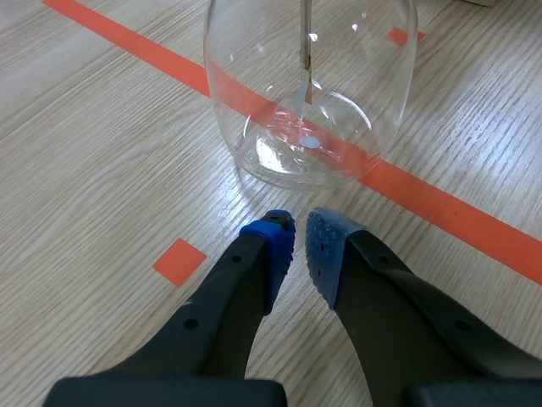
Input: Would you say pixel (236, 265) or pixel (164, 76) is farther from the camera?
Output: pixel (164, 76)
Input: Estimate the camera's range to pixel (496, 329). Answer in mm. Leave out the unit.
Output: 132
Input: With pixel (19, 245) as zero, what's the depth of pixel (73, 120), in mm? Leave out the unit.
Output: 47
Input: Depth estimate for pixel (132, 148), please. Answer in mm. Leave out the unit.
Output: 208
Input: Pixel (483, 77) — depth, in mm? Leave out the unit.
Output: 203
